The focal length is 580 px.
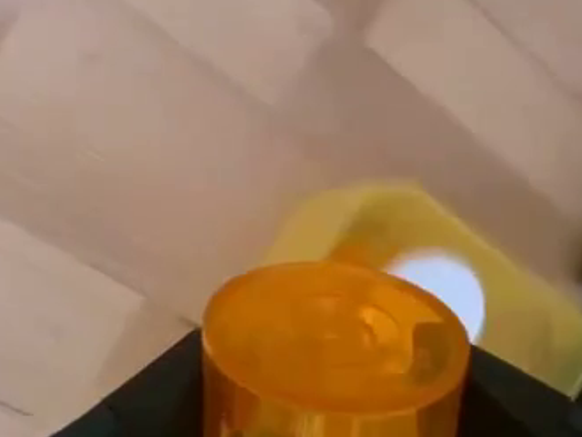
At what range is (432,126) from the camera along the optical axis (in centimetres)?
25.9

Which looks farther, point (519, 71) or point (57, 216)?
point (519, 71)

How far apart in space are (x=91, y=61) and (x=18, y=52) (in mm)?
26

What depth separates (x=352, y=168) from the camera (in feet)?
0.825

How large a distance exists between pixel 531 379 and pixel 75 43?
0.198 meters

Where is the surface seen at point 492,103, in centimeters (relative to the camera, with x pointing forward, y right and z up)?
(26.5, 9.1, 5.2)

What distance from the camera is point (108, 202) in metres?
0.226

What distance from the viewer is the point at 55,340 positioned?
22.7 centimetres

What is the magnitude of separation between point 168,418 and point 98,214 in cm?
17.2

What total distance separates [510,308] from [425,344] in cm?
21.4

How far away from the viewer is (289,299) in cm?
9.6

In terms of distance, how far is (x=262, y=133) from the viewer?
0.239 m

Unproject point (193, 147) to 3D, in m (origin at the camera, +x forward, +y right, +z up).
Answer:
(0.232, -0.039, 0.028)

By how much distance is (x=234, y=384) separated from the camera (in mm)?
77

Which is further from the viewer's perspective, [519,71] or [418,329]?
[519,71]

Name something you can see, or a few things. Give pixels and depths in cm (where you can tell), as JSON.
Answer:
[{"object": "white cap", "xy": [437, 289]}, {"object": "orange medicine bottle", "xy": [331, 413]}, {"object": "yellow bin", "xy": [513, 289], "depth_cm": 28.2}]

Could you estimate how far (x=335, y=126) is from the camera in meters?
0.247

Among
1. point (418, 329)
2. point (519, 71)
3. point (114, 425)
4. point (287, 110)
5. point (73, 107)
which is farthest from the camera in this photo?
point (519, 71)
